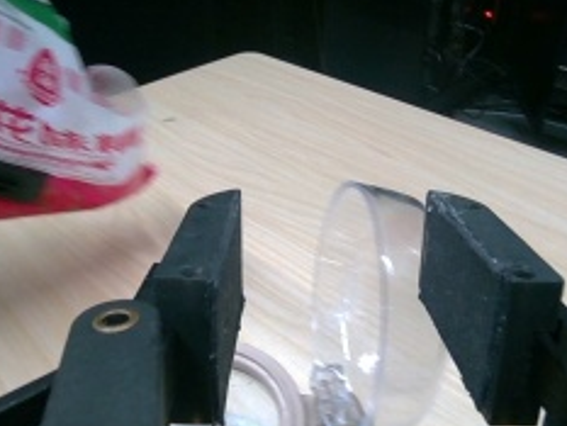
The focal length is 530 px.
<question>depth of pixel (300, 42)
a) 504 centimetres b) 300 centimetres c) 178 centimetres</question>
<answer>c</answer>
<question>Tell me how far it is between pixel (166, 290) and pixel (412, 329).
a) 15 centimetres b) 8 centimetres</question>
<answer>b</answer>
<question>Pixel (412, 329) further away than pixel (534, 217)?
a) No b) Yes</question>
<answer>a</answer>
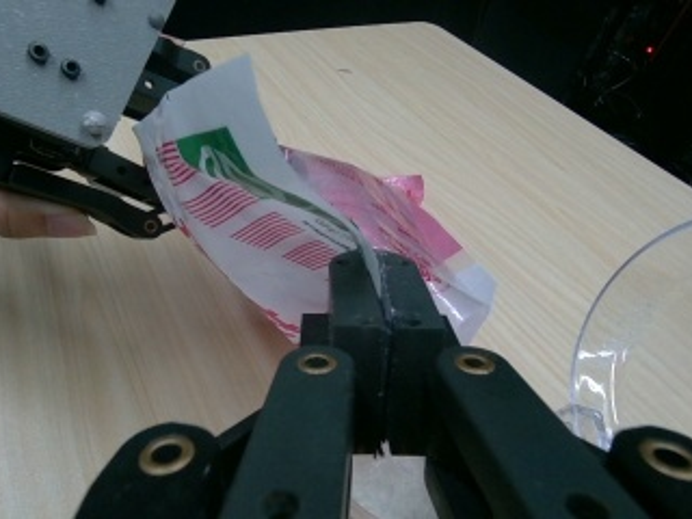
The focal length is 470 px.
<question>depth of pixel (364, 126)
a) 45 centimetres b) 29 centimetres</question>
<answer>a</answer>
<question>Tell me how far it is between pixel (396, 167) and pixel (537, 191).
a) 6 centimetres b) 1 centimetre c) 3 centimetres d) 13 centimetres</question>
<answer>d</answer>
